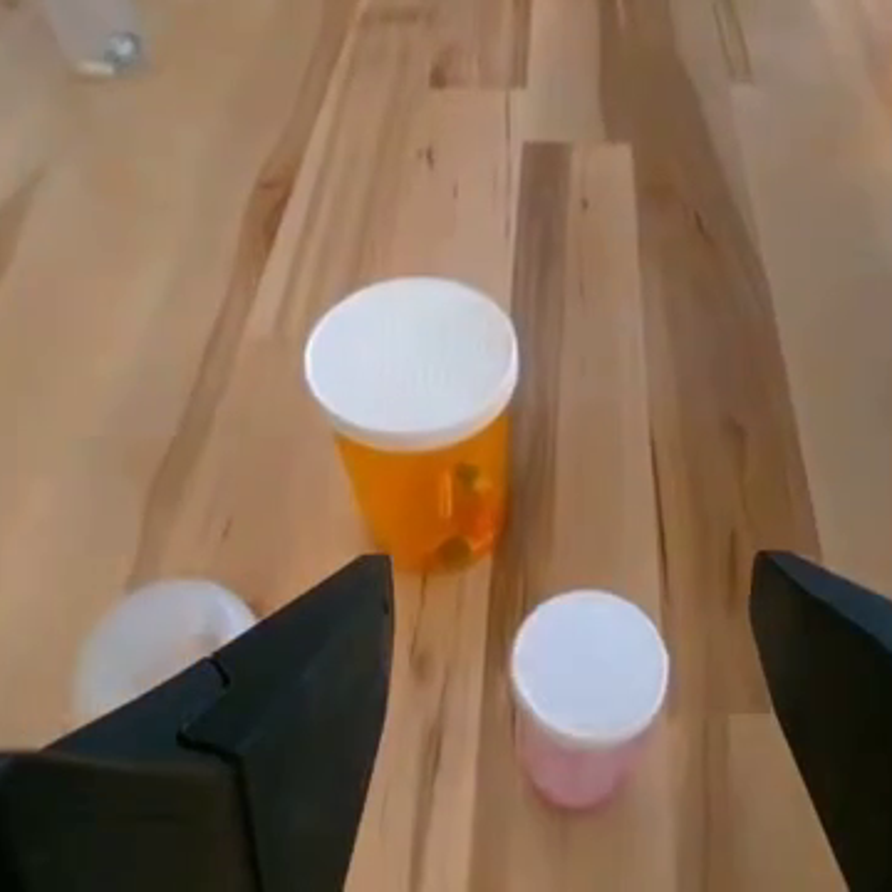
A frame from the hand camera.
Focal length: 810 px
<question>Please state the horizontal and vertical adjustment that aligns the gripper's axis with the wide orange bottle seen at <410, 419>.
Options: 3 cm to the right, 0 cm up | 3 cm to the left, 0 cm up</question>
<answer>3 cm to the left, 0 cm up</answer>
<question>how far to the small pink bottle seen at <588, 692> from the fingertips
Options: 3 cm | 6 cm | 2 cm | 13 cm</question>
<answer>3 cm</answer>
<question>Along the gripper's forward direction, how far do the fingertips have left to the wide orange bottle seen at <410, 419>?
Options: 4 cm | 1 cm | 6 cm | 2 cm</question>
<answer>6 cm</answer>
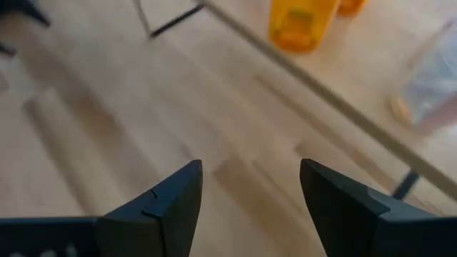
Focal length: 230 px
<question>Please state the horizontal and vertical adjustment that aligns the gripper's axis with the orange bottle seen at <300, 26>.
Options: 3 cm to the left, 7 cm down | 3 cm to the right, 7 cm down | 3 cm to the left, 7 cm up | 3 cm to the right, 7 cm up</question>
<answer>3 cm to the right, 7 cm up</answer>
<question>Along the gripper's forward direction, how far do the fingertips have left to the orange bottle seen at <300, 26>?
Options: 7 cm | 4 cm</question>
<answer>7 cm</answer>
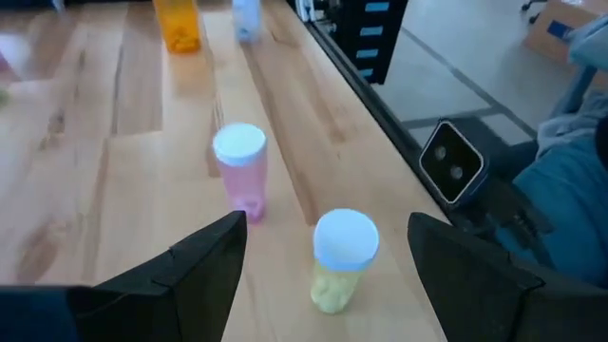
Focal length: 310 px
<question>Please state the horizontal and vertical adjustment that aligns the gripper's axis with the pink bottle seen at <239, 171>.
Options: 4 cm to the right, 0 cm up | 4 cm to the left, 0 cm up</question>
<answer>4 cm to the left, 0 cm up</answer>
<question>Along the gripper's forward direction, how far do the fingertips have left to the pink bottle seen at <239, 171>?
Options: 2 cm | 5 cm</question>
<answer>5 cm</answer>
